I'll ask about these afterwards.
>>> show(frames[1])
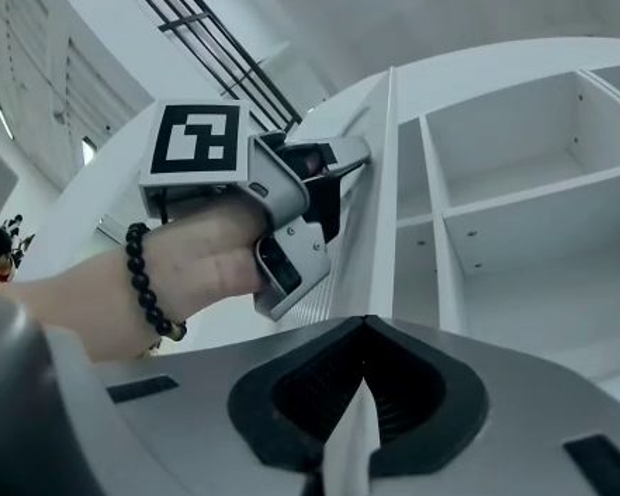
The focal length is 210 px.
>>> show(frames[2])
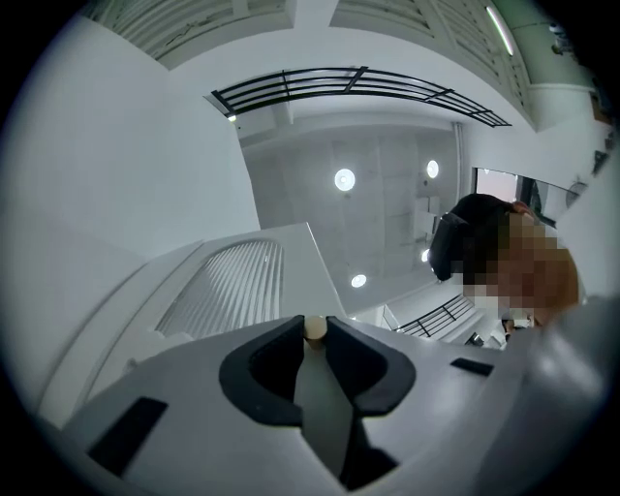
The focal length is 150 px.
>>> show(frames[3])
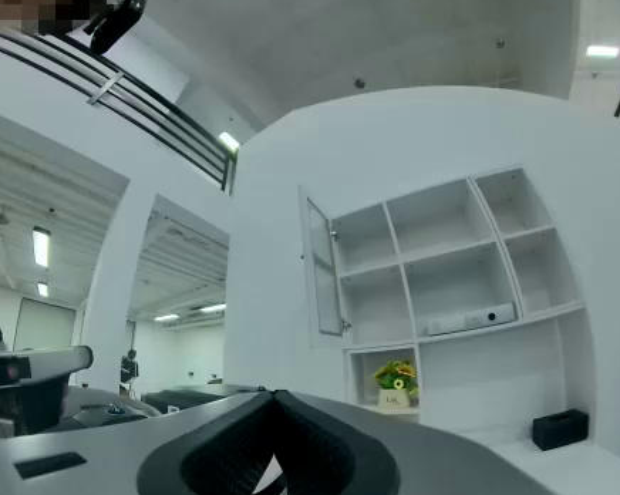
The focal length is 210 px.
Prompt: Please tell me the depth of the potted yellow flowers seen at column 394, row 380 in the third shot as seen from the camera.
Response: Around 0.70 metres.

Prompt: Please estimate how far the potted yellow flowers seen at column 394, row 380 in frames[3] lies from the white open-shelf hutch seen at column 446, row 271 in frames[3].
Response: Around 0.57 metres.

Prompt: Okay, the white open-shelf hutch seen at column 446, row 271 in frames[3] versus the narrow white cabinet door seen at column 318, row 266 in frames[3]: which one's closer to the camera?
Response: The narrow white cabinet door.

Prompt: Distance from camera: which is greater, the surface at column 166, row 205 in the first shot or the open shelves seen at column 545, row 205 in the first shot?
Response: The open shelves seen at column 545, row 205 in the first shot.

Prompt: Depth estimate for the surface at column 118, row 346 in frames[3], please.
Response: Around 0.80 metres.

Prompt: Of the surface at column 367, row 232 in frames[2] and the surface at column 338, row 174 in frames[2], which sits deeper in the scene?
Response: The surface at column 367, row 232 in frames[2].

